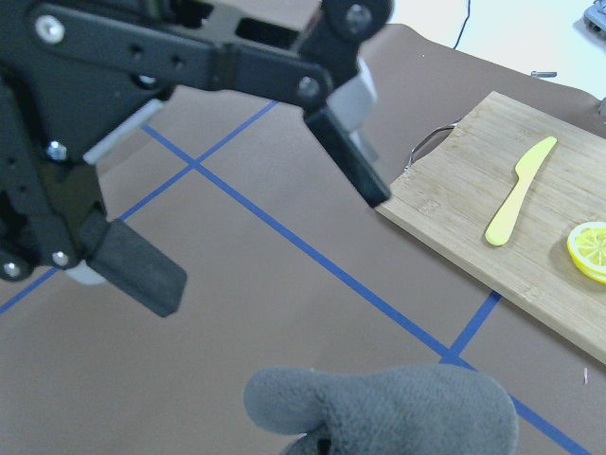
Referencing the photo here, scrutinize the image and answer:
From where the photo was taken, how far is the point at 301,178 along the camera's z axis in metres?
0.553

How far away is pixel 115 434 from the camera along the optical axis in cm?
40.2

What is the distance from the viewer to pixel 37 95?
12.3cm

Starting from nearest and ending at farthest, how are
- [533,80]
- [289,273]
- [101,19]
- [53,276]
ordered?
[101,19] < [289,273] < [53,276] < [533,80]

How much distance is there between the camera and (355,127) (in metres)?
0.138

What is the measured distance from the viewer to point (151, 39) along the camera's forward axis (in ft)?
0.367

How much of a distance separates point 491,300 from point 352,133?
1.138 feet

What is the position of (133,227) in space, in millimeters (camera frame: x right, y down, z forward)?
(-212, 2, 545)

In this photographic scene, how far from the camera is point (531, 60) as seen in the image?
78.5 cm

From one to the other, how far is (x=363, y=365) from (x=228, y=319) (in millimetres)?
144

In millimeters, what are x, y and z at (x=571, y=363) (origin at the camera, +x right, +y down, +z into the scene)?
(234, 120, 382)

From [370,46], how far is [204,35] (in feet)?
2.094

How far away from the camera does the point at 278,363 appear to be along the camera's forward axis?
418 millimetres

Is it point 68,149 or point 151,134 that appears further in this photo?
point 151,134

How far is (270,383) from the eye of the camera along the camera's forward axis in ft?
0.589

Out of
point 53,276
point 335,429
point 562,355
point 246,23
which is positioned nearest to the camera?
point 246,23

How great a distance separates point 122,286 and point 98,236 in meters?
0.020

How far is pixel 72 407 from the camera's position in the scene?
1.384ft

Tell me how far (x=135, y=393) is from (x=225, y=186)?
0.263 metres

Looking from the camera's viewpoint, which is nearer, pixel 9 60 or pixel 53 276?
pixel 9 60

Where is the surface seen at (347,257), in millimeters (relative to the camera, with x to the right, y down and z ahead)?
(48, 34, 477)

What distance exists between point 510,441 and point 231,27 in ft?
0.654

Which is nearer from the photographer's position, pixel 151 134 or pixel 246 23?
pixel 246 23
